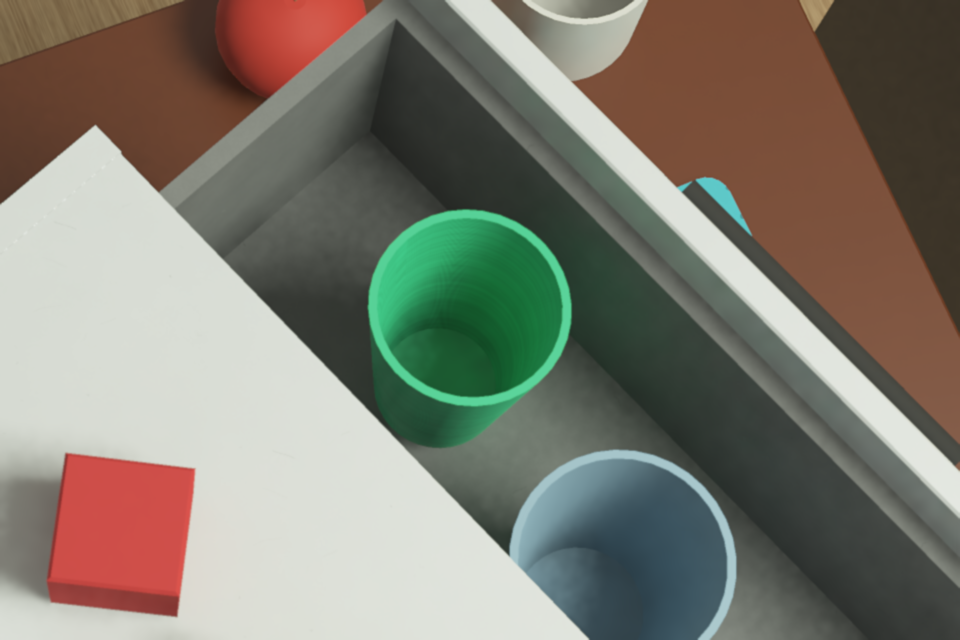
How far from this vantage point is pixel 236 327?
89.7 cm

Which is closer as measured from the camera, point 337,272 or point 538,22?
point 337,272

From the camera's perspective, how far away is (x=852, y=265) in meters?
1.478

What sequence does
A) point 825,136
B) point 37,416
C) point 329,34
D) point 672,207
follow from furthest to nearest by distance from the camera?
point 825,136, point 329,34, point 672,207, point 37,416

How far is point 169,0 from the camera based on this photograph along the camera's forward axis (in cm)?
238.2

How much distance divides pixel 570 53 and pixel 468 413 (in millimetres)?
510

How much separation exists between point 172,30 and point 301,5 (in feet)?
0.329

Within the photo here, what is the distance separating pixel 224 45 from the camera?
1.420 meters

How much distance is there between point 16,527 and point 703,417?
0.283 m

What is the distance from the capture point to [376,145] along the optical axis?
1094 mm

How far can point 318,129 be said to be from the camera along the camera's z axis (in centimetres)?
102.5

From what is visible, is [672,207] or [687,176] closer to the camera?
[672,207]

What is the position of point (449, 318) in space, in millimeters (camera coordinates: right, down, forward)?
(-12, -1, 1062)

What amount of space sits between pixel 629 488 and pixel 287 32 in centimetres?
48.8

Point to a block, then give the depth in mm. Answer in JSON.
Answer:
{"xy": [120, 535], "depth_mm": 833}

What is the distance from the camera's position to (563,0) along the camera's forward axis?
1497mm

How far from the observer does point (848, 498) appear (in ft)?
3.181

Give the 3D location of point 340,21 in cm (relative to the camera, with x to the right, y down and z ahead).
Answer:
(-7.2, -15.5, 141.0)
